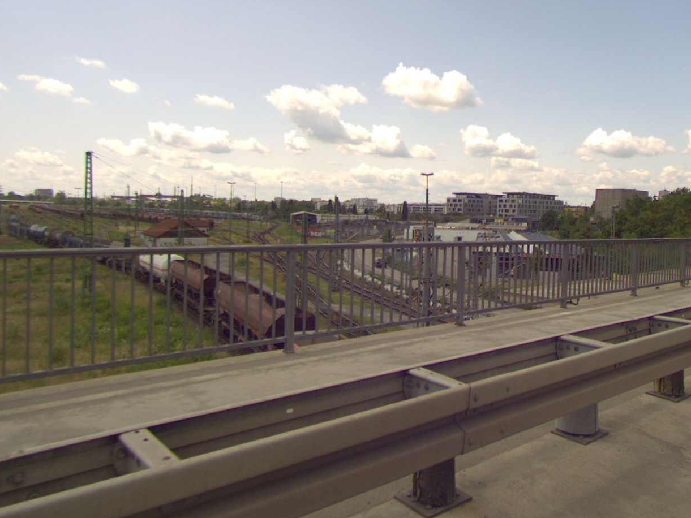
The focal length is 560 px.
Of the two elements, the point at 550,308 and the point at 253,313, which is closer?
the point at 550,308

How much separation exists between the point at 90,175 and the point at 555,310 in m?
53.5

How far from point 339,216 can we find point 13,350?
36376mm

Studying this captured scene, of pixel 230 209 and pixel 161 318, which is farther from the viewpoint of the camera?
pixel 230 209

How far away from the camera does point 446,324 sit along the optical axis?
50273 mm

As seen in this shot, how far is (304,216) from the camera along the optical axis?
4645 centimetres

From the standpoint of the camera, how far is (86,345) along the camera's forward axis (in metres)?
38.9

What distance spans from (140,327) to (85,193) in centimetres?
1606

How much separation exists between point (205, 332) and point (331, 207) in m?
27.6

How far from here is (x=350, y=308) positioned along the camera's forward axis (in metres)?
57.7

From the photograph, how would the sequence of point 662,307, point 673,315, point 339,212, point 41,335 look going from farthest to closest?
1. point 339,212
2. point 41,335
3. point 662,307
4. point 673,315

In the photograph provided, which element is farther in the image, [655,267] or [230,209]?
[230,209]

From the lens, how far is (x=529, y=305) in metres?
7.53

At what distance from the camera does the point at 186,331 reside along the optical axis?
42.4 metres

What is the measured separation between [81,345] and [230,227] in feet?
119

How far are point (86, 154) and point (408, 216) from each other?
3234cm

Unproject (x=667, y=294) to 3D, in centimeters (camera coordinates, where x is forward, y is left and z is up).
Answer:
(972, -586, -64)

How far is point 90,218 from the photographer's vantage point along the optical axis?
178 ft

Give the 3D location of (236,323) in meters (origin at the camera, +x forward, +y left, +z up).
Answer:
(41.73, 7.65, -4.42)

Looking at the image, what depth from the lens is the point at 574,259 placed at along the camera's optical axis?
816 cm

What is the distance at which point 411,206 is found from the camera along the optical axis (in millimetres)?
62864

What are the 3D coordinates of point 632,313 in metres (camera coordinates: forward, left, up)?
(7.78, -4.15, -0.76)

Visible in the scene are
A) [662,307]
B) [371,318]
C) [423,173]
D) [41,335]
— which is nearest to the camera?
[662,307]
